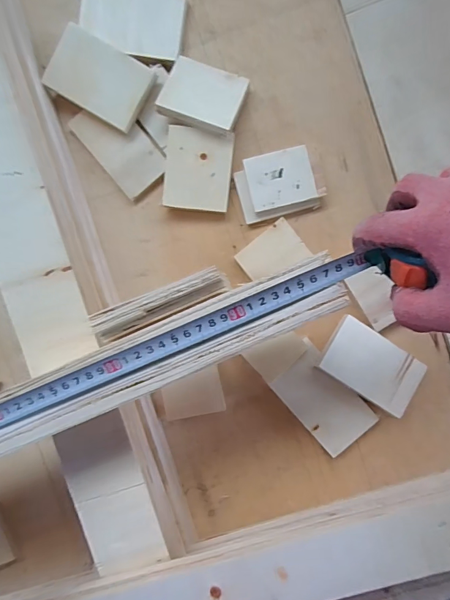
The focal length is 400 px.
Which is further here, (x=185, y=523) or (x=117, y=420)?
(x=185, y=523)

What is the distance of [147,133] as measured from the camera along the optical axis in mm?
465

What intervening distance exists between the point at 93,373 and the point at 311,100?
379 millimetres

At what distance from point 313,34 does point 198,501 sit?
56.1cm

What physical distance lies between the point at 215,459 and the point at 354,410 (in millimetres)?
175

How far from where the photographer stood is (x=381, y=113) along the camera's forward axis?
44.7 centimetres

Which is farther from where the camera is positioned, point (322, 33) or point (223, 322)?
point (322, 33)

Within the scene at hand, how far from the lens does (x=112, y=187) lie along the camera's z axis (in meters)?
0.473

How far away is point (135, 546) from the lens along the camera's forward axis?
1.246ft

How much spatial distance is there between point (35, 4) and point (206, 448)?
0.554 metres

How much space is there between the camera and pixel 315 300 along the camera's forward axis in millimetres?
286

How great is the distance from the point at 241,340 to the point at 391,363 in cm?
23.0

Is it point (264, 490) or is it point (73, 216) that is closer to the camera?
point (73, 216)

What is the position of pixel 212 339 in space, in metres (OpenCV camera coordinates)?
(-0.008, 0.030, 0.291)

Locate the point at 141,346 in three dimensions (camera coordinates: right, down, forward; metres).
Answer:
(-0.060, 0.035, 0.293)

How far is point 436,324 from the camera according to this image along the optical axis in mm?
225

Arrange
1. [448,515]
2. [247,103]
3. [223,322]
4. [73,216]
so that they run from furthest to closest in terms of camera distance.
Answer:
1. [247,103]
2. [73,216]
3. [448,515]
4. [223,322]

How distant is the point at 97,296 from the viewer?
0.408 m

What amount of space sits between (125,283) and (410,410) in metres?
0.370

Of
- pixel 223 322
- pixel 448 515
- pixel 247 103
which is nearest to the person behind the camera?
pixel 223 322

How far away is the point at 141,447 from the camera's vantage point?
15.36 inches

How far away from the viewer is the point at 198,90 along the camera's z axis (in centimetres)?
44.2

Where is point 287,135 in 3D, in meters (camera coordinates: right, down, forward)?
(0.073, -0.187, 0.462)
